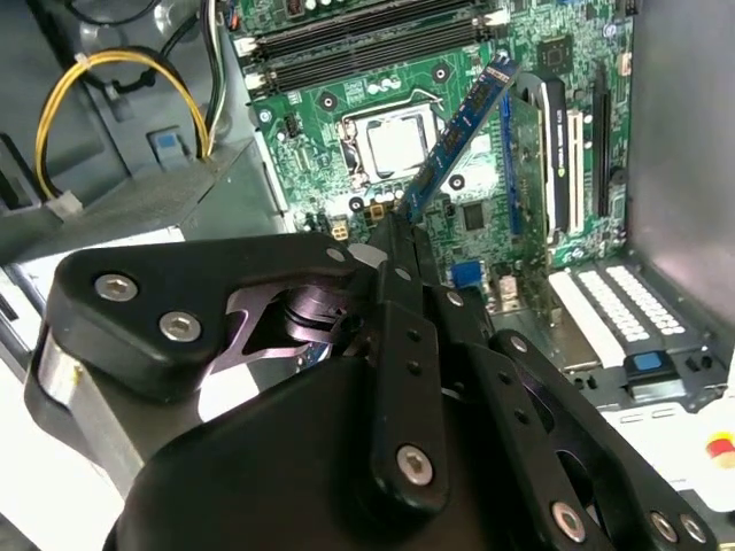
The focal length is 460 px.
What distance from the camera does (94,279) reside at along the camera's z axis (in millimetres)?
74

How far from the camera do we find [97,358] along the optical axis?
7.1cm

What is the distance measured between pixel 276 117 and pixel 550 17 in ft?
0.60

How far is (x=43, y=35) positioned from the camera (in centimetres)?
27.2

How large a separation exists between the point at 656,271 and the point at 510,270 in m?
0.10

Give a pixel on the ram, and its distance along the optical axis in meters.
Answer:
[459,131], 0.171 meters

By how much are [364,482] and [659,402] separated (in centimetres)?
22.2

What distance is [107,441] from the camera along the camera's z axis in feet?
0.23

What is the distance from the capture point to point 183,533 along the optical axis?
50 mm

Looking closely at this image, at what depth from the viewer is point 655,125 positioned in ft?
0.92

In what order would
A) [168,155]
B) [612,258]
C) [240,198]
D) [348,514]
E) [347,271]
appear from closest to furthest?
1. [348,514]
2. [347,271]
3. [240,198]
4. [168,155]
5. [612,258]

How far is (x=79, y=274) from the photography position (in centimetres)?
7.3

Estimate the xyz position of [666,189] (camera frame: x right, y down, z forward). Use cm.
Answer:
(18.9, -5.2, 28.3)

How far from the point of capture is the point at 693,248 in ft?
0.88

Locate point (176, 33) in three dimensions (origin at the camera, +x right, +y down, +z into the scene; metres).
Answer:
(-0.120, -0.151, 0.285)

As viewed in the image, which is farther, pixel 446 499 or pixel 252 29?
pixel 252 29
